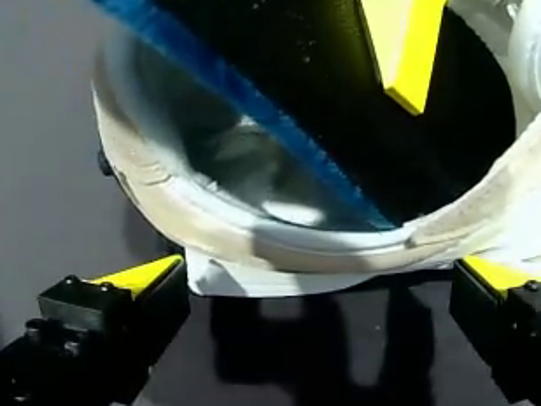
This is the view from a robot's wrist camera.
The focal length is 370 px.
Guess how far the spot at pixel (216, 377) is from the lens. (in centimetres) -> approx. 16.6 centimeters
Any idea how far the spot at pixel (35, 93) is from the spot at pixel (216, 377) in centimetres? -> approx. 22.1 centimeters
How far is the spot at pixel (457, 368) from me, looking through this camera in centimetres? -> approx. 15.2 centimeters
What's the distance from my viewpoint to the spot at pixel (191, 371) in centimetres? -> approx. 16.8 centimeters
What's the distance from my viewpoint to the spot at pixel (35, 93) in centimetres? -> approx. 22.5 centimeters
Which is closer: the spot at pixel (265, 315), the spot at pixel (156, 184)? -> the spot at pixel (156, 184)
